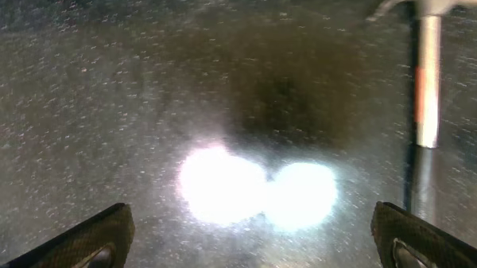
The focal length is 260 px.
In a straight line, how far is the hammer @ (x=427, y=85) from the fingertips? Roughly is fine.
About 14 cm.
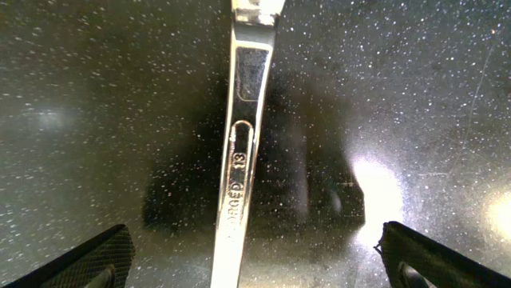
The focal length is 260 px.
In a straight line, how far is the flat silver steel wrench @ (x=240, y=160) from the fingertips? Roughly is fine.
About 3 cm.
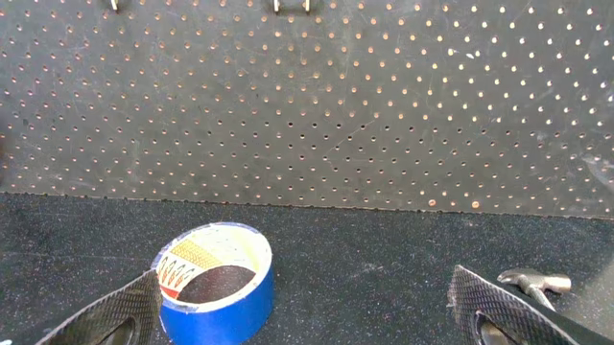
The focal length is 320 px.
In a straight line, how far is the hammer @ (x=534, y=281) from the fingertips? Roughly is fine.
About 26 cm.
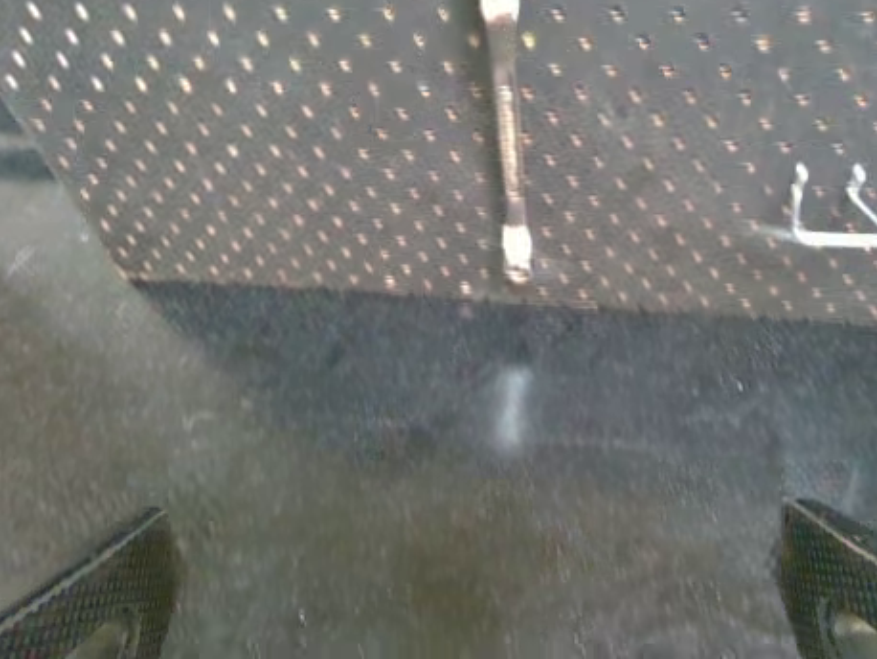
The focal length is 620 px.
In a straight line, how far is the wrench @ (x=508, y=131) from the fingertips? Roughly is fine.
About 26 cm.
